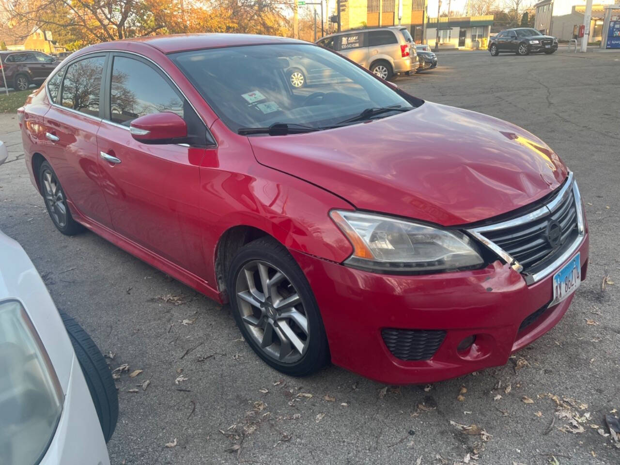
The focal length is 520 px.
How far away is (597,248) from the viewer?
395cm

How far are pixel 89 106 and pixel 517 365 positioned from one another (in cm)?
341

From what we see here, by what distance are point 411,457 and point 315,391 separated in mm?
619

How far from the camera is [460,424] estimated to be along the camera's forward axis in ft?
7.58

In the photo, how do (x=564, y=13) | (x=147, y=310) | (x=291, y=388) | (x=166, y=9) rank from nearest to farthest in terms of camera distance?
(x=291, y=388) → (x=147, y=310) → (x=166, y=9) → (x=564, y=13)

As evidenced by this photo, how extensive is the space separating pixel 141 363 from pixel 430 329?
170 centimetres

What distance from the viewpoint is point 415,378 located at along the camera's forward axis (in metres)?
2.23

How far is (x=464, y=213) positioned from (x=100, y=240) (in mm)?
3714

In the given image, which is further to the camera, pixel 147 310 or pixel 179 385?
pixel 147 310

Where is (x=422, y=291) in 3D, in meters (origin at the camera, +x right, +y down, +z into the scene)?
(0.45, 0.24, 2.06)

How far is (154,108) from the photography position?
3209 mm

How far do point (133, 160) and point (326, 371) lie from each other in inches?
69.8

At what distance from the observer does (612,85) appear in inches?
494

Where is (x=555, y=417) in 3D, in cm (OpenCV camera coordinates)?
(110, 83, 231)

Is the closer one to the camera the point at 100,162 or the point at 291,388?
the point at 291,388

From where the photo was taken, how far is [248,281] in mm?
2756

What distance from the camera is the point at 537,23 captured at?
203 ft

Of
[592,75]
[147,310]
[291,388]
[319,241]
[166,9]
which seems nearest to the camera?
[319,241]

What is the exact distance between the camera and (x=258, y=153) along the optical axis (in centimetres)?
256

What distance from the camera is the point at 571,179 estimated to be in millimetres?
2775

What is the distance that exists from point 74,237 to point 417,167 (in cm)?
374

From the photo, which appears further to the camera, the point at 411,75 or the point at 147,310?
the point at 411,75

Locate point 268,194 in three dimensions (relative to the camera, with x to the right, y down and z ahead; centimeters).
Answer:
(-20, -18, 242)
